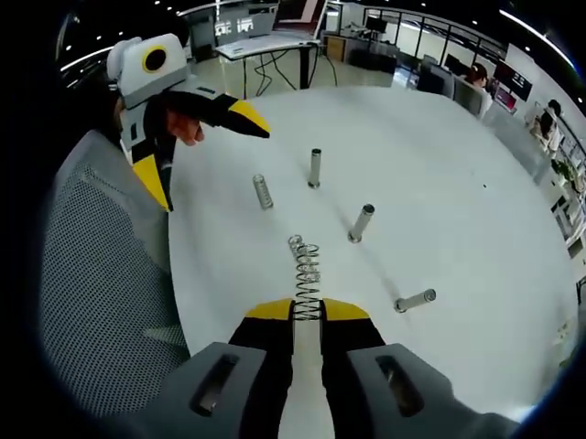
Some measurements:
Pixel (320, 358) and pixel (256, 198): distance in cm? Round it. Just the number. 21
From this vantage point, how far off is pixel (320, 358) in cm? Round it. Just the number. 15
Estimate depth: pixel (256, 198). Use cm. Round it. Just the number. 25
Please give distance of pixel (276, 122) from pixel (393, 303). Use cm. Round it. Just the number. 38
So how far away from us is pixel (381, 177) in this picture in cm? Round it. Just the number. 28
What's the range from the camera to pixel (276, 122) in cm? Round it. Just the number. 37
